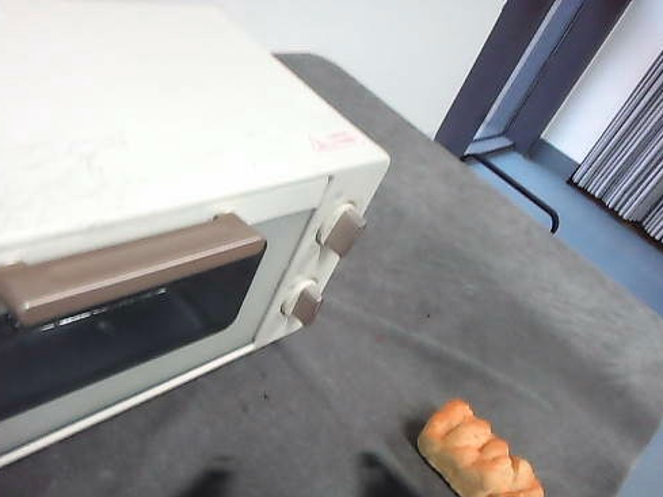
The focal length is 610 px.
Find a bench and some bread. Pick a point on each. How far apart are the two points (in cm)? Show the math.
Bench: pixel (397, 340), depth ≈ 62.4 cm
Bread: pixel (480, 462), depth ≈ 49.3 cm
Offset across the image ≈ 10.5 cm
Depth offset = 62.4 - 49.3 = 13.1 cm
Distance = √(offset across the image² + depth offset²) = √(10.5² + 13.1²) = 16.8 cm
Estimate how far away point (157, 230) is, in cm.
30.2
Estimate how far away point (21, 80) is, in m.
0.324
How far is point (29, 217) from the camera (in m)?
0.258
